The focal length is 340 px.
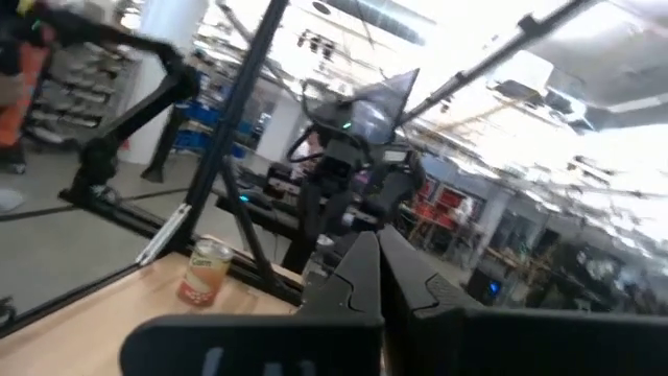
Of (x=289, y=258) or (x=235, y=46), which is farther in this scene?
(x=235, y=46)

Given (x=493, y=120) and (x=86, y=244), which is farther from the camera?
(x=493, y=120)

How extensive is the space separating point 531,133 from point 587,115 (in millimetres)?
976

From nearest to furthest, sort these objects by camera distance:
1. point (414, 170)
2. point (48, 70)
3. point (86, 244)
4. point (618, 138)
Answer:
1. point (414, 170)
2. point (86, 244)
3. point (48, 70)
4. point (618, 138)

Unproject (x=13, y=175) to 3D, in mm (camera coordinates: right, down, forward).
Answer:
(-2526, -113, 2601)

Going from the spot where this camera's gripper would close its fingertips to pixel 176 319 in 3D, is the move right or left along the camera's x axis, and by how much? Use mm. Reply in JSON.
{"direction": "left", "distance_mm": 28}

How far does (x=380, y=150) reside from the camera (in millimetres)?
644

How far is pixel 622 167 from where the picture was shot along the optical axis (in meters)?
4.331

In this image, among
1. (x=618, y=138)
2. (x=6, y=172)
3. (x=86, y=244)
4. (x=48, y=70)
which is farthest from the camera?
(x=618, y=138)

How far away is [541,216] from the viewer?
15.397ft

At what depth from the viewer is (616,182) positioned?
4437 millimetres

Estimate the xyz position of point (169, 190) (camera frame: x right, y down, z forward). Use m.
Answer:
(-1.871, 0.000, 3.726)

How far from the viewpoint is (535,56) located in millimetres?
3430

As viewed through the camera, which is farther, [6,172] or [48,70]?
[48,70]

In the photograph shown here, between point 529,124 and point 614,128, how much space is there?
1001 millimetres

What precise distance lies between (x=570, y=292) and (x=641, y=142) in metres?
1.961

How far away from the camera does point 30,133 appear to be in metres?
3.036

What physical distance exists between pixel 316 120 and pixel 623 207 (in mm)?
5378

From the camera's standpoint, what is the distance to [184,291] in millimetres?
589

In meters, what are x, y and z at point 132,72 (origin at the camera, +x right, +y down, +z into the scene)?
(-2.265, -1.290, 3.675)

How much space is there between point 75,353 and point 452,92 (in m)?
3.601

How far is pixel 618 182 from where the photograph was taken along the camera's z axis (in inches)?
174.69

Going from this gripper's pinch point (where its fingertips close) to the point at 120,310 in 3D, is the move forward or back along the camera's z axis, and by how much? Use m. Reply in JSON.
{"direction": "forward", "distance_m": 0.388}

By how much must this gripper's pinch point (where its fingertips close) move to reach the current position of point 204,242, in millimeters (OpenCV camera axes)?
(-252, 75, 496)

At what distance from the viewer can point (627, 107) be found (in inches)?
139.88

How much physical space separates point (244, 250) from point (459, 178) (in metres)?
4.605

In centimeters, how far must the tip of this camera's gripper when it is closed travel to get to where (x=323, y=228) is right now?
39.2
